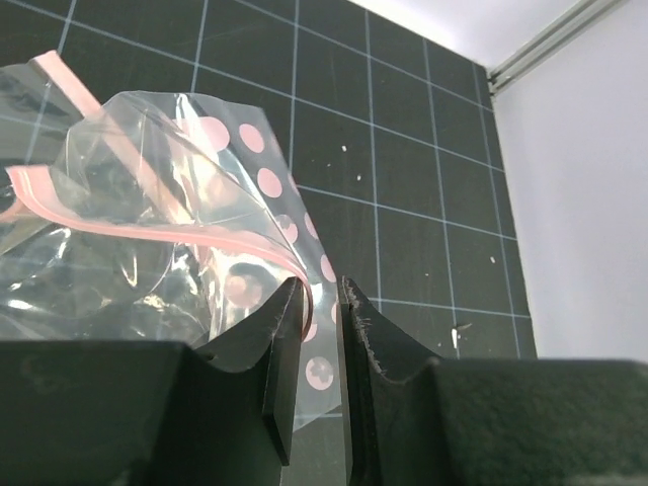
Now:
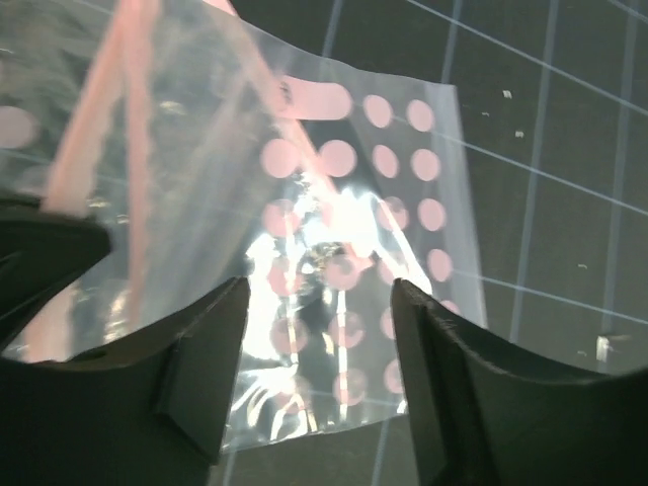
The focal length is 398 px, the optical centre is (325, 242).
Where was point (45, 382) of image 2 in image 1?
on the gripper
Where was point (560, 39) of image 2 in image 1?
[379, 105]
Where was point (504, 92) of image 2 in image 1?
[342, 147]
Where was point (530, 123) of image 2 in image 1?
[367, 168]
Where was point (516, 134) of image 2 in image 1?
[358, 178]
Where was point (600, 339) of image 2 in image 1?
[454, 331]
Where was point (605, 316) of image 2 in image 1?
[454, 312]
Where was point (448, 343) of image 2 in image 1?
on the gripper
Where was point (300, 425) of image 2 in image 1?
hidden
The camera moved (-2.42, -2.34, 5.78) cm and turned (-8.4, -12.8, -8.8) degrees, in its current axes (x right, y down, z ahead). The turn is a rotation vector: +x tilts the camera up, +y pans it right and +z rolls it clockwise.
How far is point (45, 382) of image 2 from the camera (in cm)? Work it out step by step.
In image 1: it moves with the camera, so can't triangulate
Depth ≈ 4.6 cm
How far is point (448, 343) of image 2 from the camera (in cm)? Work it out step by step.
In image 1: it moves with the camera, so can't triangulate
Depth ≈ 8.9 cm
